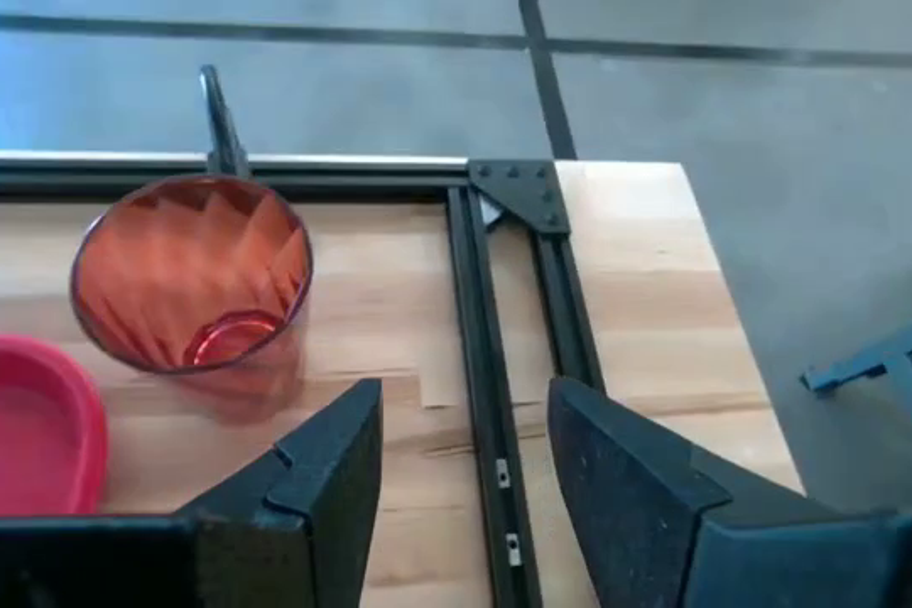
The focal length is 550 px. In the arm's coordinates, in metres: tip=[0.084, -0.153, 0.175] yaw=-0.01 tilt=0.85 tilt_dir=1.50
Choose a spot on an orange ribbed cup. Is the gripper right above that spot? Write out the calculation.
Orange ribbed cup: pixel (193, 277)
Where the gripper would land: (415, 520)
Error right in the picture ≈ -0.115 m
Error up in the picture ≈ 0.103 m
Picture right, in the arm's axes = (cos(yaw), sin(yaw)) = (cos(-0.01), sin(-0.01)) = (1.000, -0.010)
Picture up, in the arm's axes = (-sin(yaw), cos(yaw)) = (0.010, 1.000)
Move = error right * picture right + error up * picture up = -0.115 * (1.000, -0.010) + 0.103 * (0.010, 1.000) = (-0.114, 0.104) m
New position = tip + move = (0.084, -0.153) + (-0.114, 0.104) = (-0.030, -0.049) m
Distance to move = sqrt((-0.114)^2 + 0.104^2) = 0.154 m
Lined up (within 0.02 m)? 0.154 >= 0.02, so no
